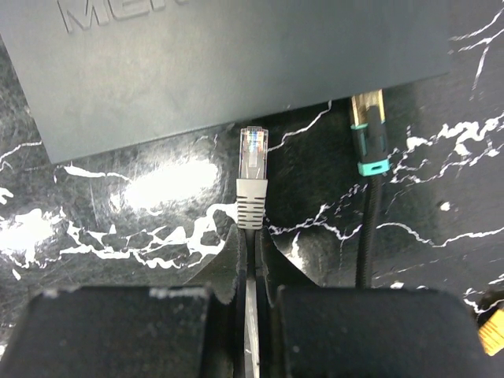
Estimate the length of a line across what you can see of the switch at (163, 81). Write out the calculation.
Physical size ≈ 14.7 cm
Opposite edges: (20, 81), (410, 81)
Size in pixels = 410 - 20 = 390 px
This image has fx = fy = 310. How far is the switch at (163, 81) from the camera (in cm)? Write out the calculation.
Depth = focal length · physical size / size in pixels = 310 · 14.7 / 390 = 11.7 cm
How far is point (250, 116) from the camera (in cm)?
11.8
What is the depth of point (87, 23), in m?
0.109
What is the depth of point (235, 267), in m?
0.093
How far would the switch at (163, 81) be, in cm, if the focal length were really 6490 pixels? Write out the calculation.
Depth = focal length · physical size / size in pixels = 6490 · 14.7 / 390 = 244.6 cm
